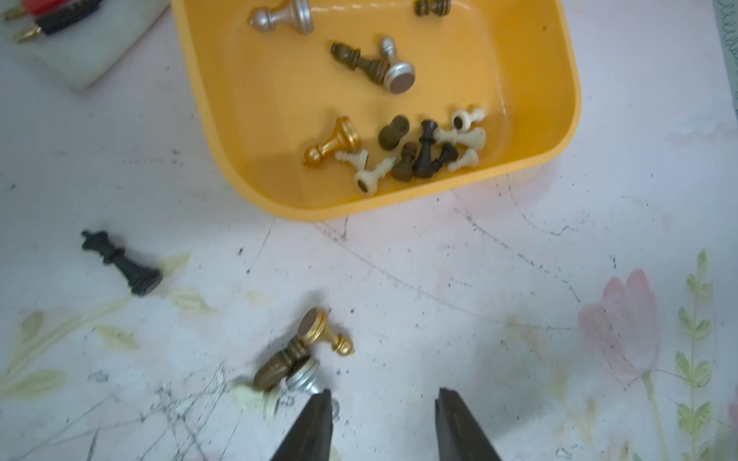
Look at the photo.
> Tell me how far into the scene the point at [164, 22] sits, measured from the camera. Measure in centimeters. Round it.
21 centimeters
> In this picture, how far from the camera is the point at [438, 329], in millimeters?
245 millimeters
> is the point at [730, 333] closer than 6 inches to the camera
nope
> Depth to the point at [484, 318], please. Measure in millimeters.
255 millimeters
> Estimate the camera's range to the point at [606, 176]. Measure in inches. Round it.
12 inches
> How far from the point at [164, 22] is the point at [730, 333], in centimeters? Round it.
60 centimeters
